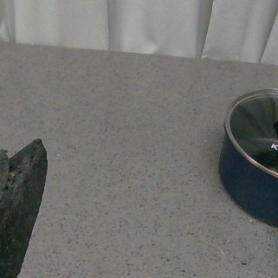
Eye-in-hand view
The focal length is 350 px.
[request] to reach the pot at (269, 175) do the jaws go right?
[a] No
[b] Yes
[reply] b
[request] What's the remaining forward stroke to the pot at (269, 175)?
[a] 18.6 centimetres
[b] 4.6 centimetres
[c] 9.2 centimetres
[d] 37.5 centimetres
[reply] a
